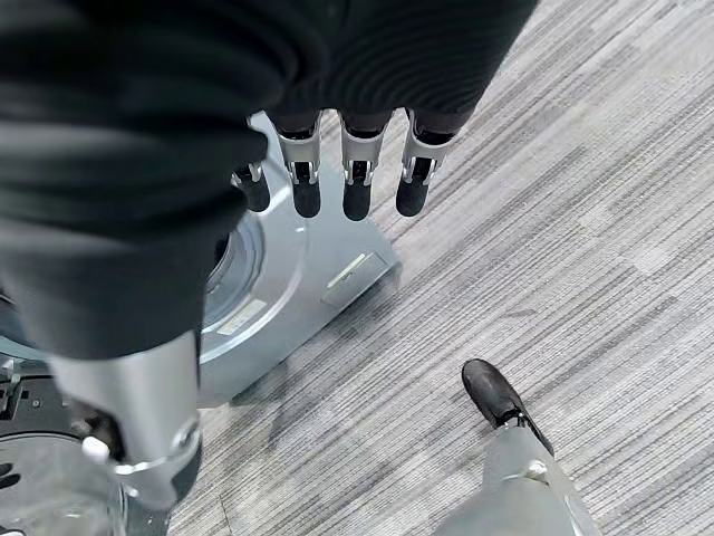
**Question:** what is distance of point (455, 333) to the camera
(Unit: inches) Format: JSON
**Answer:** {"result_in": 26.4}

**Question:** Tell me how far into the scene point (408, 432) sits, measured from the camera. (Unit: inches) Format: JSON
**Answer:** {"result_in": 25.9}

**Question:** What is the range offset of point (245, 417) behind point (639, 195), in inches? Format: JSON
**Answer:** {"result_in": 8.2}

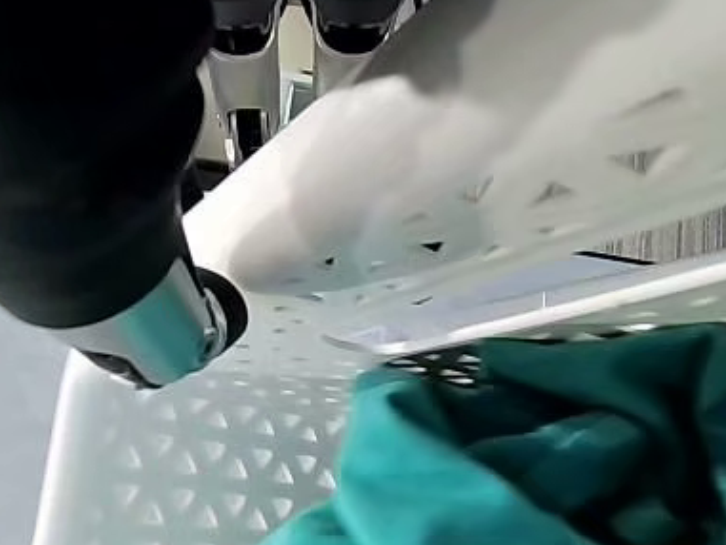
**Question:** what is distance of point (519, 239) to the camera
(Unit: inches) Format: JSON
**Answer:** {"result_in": 3.8}

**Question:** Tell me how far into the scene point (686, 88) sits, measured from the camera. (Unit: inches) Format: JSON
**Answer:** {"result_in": 2.5}

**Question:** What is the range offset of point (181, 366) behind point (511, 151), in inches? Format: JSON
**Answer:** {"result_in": 1.0}

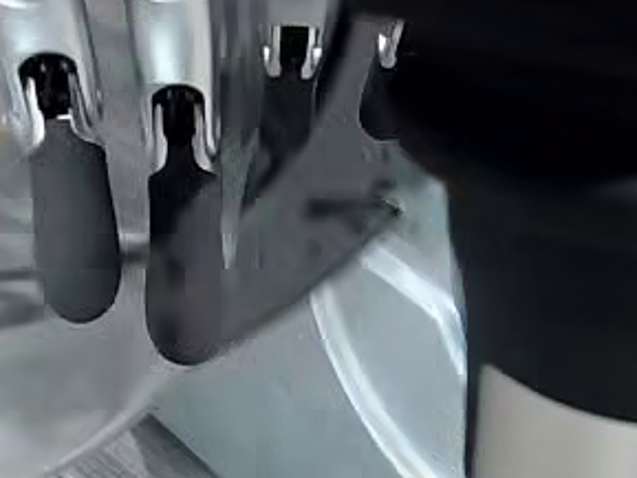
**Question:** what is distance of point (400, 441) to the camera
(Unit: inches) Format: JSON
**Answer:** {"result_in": 15.6}

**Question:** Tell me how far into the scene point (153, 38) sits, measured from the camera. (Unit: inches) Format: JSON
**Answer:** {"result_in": 6.1}

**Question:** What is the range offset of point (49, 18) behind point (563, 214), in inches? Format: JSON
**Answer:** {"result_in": 2.6}

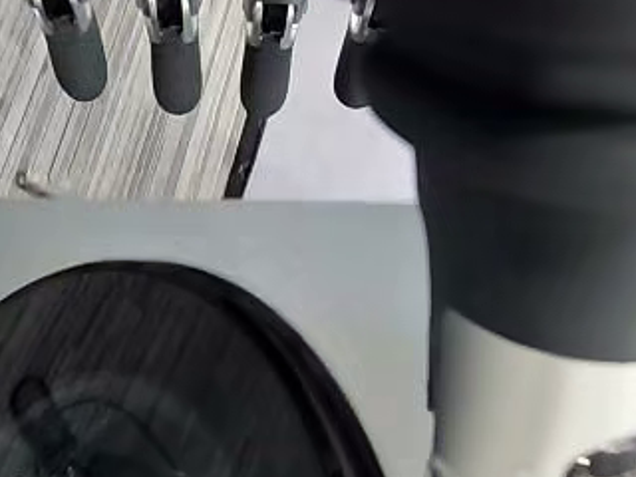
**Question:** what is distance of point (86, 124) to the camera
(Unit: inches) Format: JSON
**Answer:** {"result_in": 33.4}

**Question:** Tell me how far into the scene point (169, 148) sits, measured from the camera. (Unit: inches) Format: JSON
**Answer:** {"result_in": 39.1}

